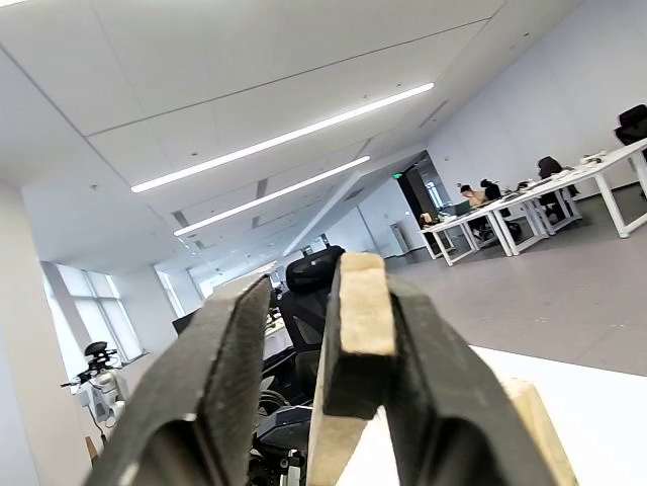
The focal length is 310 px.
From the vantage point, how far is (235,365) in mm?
67

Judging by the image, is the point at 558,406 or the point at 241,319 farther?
the point at 558,406

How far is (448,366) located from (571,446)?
0.48 metres

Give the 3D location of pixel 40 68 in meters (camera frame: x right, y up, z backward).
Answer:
(-1.519, 1.058, -1.635)

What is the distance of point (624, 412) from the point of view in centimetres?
38.3

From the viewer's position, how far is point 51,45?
154.8cm

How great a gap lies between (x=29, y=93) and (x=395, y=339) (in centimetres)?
258.2

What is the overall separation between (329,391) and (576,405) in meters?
0.54

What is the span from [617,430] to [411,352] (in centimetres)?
49.3

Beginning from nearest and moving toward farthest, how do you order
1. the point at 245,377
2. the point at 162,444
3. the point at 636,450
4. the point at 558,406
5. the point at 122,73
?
the point at 162,444, the point at 245,377, the point at 636,450, the point at 558,406, the point at 122,73

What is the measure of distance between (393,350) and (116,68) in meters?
2.48

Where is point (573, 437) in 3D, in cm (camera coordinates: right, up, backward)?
(32.3, -22.3, -38.7)

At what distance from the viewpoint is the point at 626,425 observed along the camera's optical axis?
0.36 meters

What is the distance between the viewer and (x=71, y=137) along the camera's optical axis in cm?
217.9

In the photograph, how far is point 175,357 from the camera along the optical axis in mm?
62

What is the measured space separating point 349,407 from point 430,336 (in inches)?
1.09

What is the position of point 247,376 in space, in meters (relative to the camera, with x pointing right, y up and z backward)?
(-0.018, -0.027, -0.075)

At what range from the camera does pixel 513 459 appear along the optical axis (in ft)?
0.16

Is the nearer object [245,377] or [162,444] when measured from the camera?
[162,444]

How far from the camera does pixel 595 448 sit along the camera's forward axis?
0.36 metres

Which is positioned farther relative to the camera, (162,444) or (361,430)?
(361,430)

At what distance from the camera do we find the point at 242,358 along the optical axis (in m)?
0.07

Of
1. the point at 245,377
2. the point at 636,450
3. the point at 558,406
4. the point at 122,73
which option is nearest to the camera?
the point at 245,377
